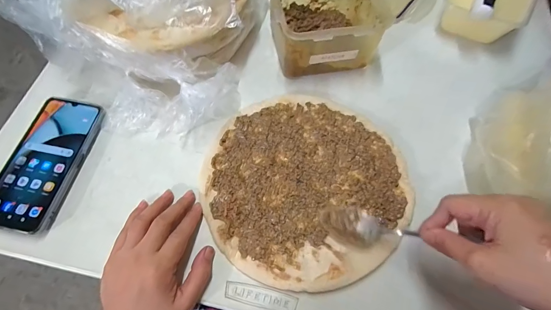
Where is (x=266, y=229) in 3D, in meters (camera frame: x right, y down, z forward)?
(-0.010, 0.084, 0.319)

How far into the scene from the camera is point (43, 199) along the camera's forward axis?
0.310m

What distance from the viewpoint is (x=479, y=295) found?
1.026 feet

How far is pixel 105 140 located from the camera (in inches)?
14.17

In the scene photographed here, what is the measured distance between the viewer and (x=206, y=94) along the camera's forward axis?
349mm

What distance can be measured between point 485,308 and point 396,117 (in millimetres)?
241

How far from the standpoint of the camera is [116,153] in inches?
13.99

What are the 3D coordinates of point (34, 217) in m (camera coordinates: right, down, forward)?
(-0.266, 0.069, 0.305)

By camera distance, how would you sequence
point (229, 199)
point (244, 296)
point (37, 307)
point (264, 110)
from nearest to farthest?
1. point (244, 296)
2. point (229, 199)
3. point (264, 110)
4. point (37, 307)

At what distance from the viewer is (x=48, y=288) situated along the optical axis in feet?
3.089

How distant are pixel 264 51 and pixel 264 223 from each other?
0.264 meters

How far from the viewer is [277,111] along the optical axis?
0.384 m

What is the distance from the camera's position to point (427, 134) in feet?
1.259

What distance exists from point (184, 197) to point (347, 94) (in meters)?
0.263

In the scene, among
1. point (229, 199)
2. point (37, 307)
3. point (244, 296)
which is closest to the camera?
point (244, 296)

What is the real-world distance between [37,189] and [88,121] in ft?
0.320

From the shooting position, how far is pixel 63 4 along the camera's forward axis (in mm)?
313

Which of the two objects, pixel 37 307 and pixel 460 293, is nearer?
pixel 460 293

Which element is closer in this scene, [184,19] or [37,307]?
[184,19]

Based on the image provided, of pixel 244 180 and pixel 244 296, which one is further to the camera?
pixel 244 180

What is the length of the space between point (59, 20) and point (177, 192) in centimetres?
23.4

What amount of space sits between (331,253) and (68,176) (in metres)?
0.317

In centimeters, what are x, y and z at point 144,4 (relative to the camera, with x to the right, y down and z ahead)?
(-15.6, -17.8, 33.2)
